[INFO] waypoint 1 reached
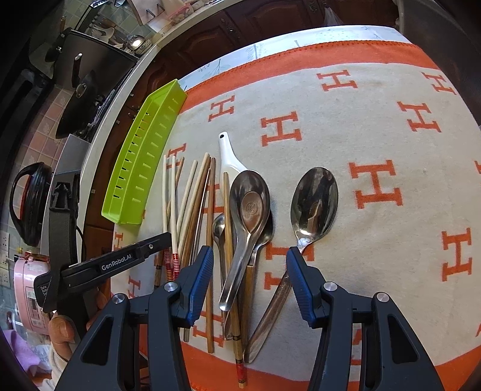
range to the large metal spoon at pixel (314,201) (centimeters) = 14.1
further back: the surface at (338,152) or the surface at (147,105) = surface at (147,105)
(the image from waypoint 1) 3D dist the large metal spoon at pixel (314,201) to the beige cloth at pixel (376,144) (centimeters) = 9.3
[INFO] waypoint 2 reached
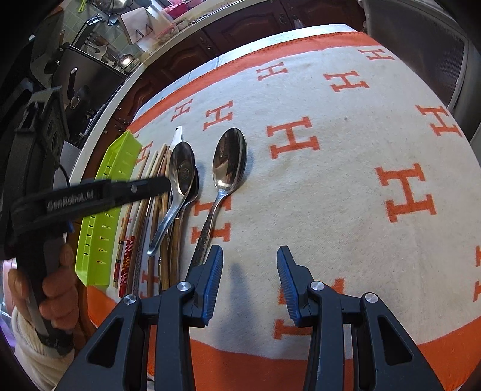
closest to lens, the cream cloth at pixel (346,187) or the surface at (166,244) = cream cloth at pixel (346,187)
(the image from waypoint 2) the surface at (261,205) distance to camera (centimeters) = 15.5
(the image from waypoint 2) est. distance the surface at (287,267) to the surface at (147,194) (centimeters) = 12.7
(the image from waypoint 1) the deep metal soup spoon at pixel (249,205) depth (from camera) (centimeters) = 16.9
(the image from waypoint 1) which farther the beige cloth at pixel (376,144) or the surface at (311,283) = beige cloth at pixel (376,144)
